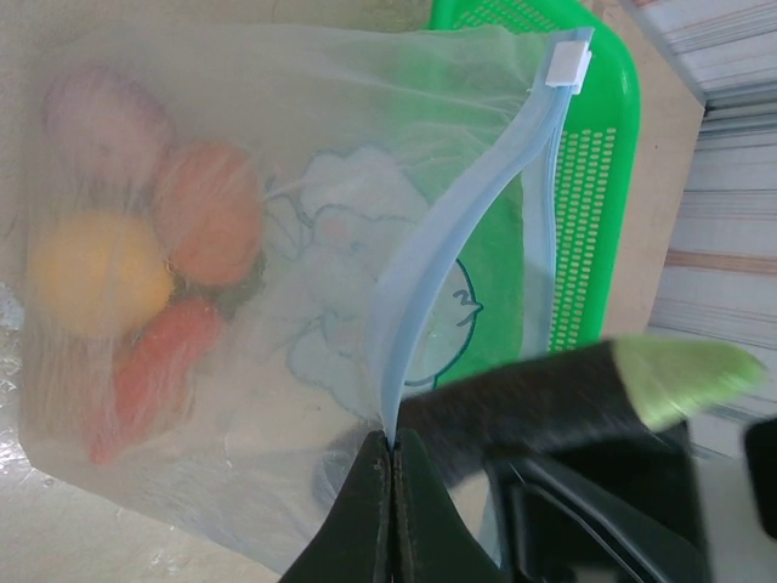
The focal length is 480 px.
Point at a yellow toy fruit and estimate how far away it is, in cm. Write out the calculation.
Position in the image: (101, 279)
Endpoints: (74, 215), (122, 334)
Span in the image = √((122 - 74)² + (334 - 215)²) = 128 px
True span ≈ 7.8 cm
Depth = focal length × true span / span in the image = 480 × 7.8 / 128 = 29.2 cm
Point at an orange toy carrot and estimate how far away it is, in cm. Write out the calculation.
Position in the image: (149, 385)
Endpoints: (111, 461), (195, 298)
Span in the image = √((195 - 111)² + (461 - 298)²) = 183 px
True span ≈ 12.1 cm
Depth = focal length × true span / span in the image = 480 × 12.1 / 183 = 31.7 cm
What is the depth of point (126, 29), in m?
0.284
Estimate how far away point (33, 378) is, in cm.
28.4
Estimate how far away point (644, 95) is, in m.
0.634
